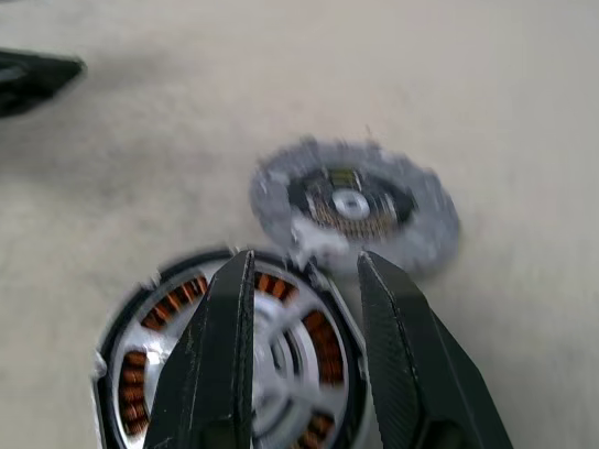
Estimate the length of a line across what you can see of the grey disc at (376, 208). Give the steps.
Physical size ~ 8.6 cm
Edges: (251, 202), (456, 213)
Apparent size = sqrt((456 - 251)**2 + (213 - 202)**2) = 205 px
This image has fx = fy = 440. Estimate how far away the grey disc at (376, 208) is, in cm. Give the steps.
Distance from the camera = focal length * physical size / apparent size = 440 * 8.6 / 205 = 18.5 cm
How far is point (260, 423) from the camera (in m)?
0.124
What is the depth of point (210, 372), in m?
0.066
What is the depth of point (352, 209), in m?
0.179
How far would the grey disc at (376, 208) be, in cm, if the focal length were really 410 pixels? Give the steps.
Distance from the camera = focal length * physical size / apparent size = 410 * 8.6 / 205 = 17.2 cm
